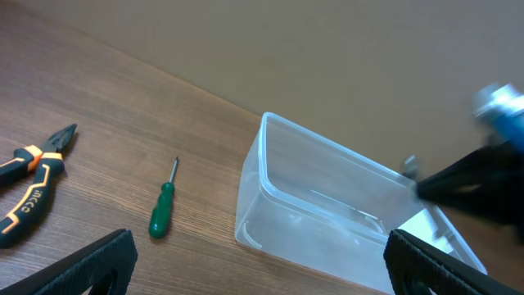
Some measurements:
Determine the axial distance between the fingertips and the container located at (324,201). Give it in centimetres.
Answer:
roughly 29 centimetres
Let me know if the screwdriver or the pliers is nearer to the fingertips.
Answer:
the screwdriver
Sideways, where's the container compared to the fingertips in centimetres?
Answer:
right 10 centimetres
